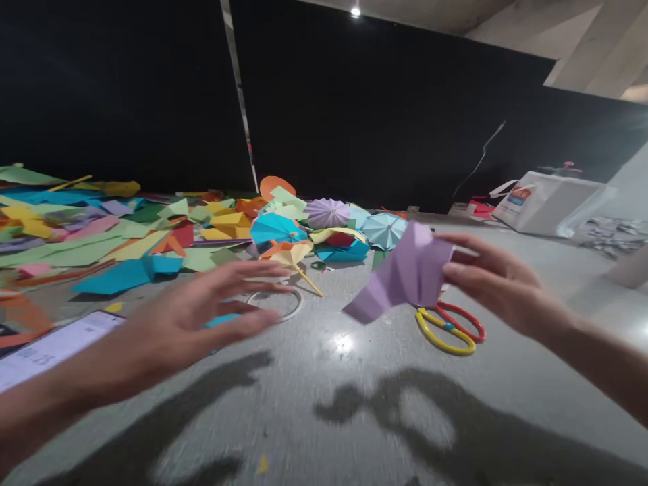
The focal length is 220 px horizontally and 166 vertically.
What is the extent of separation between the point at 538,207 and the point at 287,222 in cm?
85.3

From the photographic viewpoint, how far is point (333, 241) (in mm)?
534

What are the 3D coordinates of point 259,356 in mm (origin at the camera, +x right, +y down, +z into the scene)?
(-78, 188, 293)

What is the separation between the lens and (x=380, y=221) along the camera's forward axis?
542 millimetres

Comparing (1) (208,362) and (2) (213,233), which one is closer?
(1) (208,362)

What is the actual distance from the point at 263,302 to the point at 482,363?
0.34 meters

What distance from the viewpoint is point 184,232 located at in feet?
1.91

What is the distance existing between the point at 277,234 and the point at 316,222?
14.2cm

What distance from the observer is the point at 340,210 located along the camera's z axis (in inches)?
22.99

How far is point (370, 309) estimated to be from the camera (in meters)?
0.20

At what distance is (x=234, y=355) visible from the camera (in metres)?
0.29

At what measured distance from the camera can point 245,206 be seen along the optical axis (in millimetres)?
579

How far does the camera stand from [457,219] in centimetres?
80.9

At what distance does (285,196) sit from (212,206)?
199 mm

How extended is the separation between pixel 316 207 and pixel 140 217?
1.491ft

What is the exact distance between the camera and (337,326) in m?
0.33

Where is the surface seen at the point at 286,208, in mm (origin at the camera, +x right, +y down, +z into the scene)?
(-88, -112, 556)

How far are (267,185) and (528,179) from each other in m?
0.91

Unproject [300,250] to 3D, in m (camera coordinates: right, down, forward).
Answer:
(-0.039, 0.017, 0.397)
